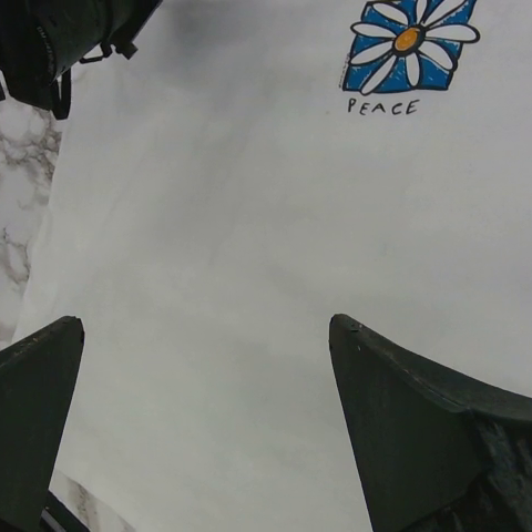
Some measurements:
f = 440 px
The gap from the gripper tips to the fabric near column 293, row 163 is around 22 centimeters.
